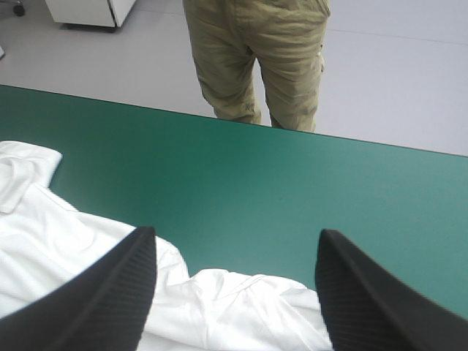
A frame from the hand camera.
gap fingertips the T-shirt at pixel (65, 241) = 41.0 cm
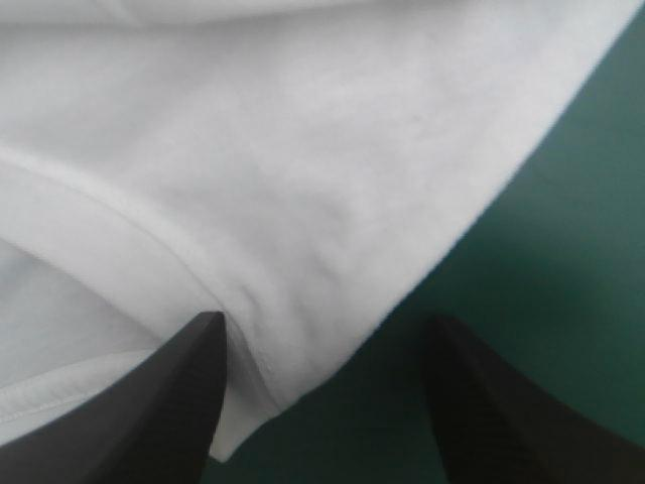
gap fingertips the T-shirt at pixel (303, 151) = 4.8 cm
